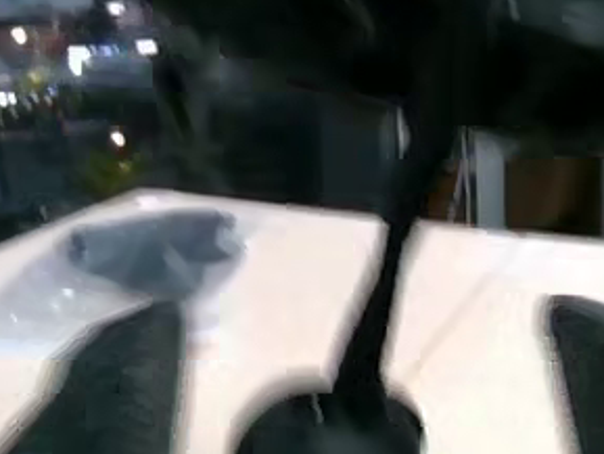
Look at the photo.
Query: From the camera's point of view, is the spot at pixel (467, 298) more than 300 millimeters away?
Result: yes
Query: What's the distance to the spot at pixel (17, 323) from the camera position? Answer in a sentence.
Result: The scene depth at the spot at pixel (17, 323) is 509 millimeters.
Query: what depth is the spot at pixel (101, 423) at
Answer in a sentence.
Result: Looking through the camera, the spot at pixel (101, 423) is about 73 millimeters away.
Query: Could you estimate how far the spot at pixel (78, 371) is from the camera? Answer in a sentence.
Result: In this image, the depth of the spot at pixel (78, 371) is roughly 81 millimeters.
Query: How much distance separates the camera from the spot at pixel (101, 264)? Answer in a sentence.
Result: In camera coordinates, the spot at pixel (101, 264) has a depth of 583 millimeters.
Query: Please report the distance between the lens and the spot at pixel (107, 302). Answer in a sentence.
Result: The picture puts the spot at pixel (107, 302) at a depth of 530 millimeters.
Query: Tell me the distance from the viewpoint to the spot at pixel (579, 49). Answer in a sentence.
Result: The scene depth at the spot at pixel (579, 49) is 71 millimeters.
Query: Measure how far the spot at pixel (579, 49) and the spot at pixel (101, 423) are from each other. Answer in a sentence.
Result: distance from the spot at pixel (579, 49) to the spot at pixel (101, 423) is roughly 53 millimeters
